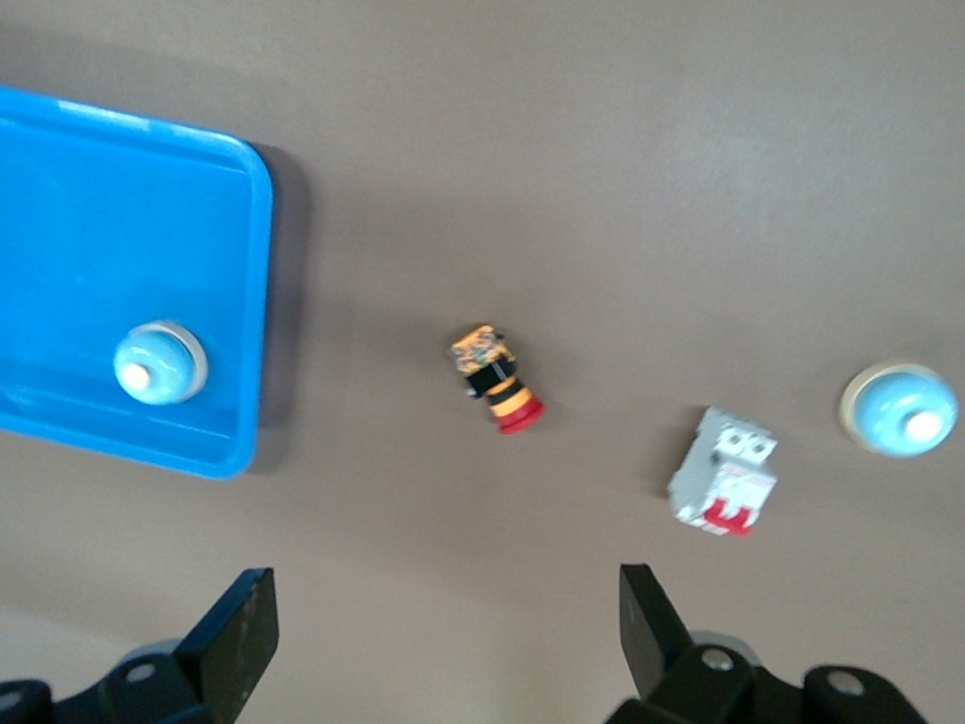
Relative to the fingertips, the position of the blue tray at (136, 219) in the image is higher.
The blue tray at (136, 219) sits 40.9 cm from the gripper's fingertips.
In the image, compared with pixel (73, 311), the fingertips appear lower.
